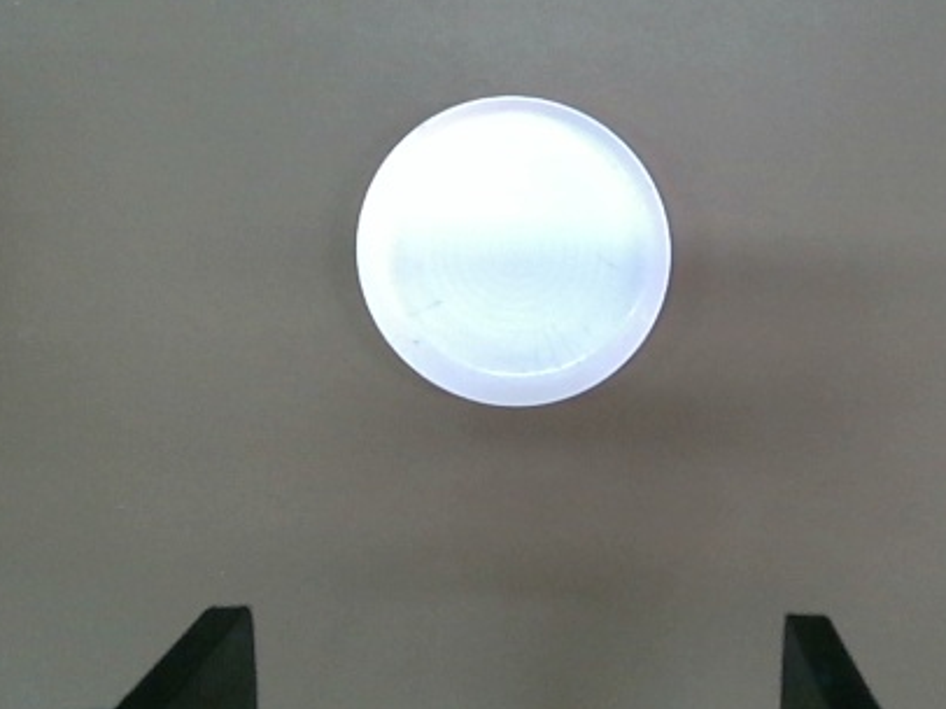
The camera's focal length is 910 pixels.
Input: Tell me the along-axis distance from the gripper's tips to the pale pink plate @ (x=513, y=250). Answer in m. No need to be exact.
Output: I'd say 0.39 meters.
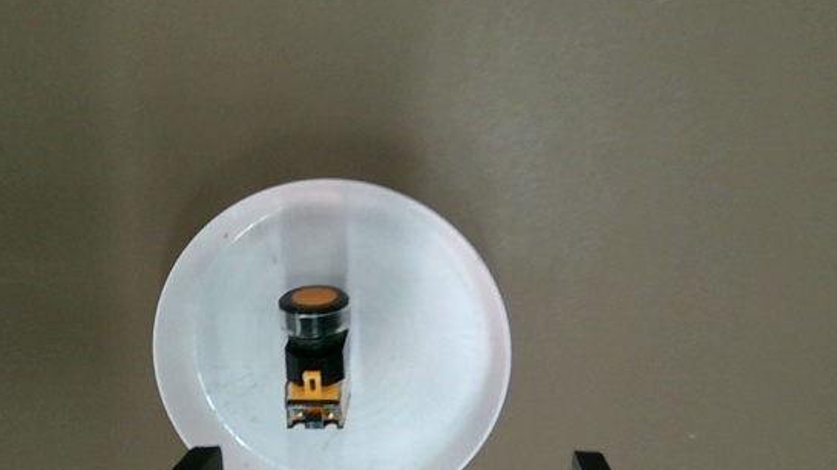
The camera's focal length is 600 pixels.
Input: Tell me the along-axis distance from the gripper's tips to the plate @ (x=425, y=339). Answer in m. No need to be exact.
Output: I'd say 0.16 meters.
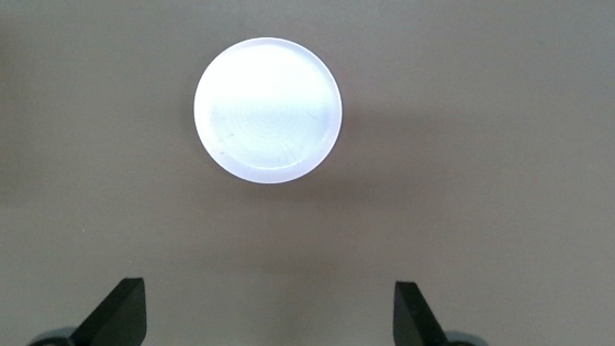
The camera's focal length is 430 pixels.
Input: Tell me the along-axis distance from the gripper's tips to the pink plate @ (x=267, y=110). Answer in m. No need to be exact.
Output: I'd say 0.39 meters.
